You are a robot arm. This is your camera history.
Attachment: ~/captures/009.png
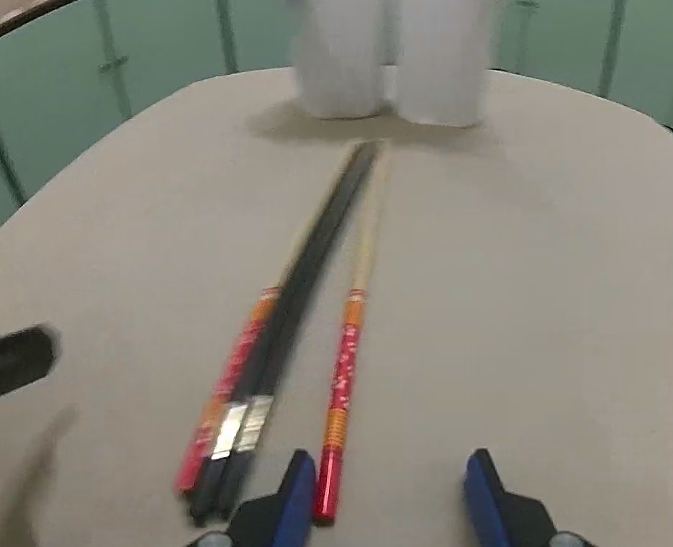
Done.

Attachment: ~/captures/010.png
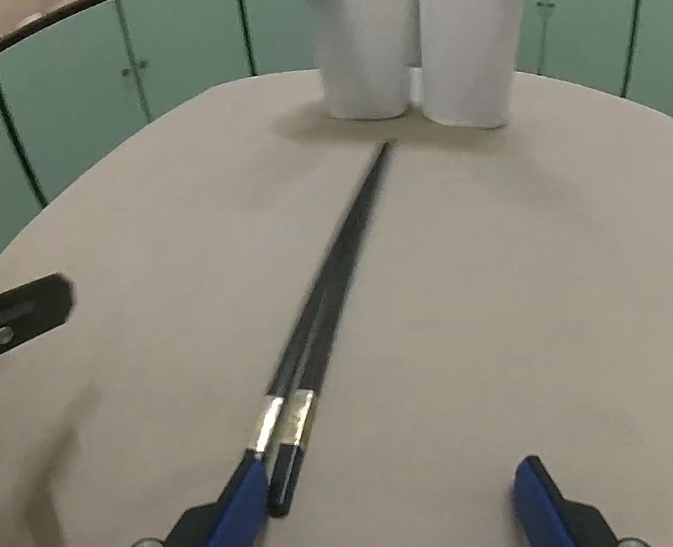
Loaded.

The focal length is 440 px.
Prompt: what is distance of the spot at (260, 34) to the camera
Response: 1461 mm, roughly.

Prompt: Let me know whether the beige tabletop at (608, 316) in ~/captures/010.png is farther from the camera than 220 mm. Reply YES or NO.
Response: NO.

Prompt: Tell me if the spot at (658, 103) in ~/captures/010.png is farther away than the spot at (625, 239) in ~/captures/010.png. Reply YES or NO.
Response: YES.

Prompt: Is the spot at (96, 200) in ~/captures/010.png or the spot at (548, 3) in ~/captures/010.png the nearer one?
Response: Looks like the spot at (96, 200) in ~/captures/010.png.

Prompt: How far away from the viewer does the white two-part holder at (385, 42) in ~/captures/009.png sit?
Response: Around 281 mm.

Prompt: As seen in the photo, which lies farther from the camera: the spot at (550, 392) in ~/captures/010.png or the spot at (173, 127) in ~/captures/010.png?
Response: My answer is the spot at (173, 127) in ~/captures/010.png.

